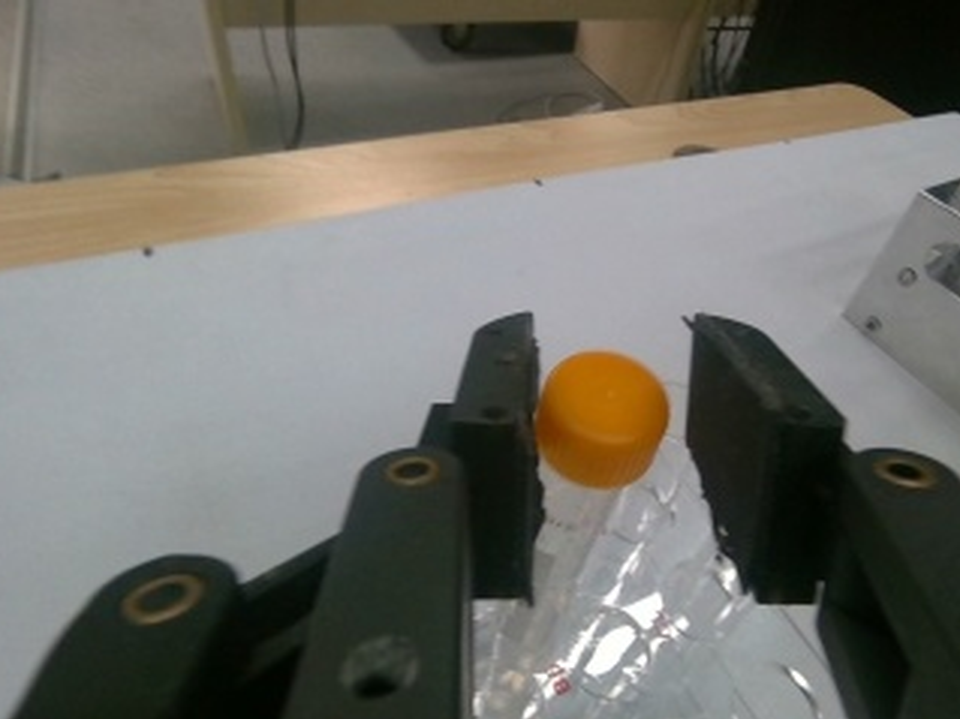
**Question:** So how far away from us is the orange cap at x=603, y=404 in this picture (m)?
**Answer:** 0.09

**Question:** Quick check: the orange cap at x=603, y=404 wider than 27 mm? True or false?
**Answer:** false

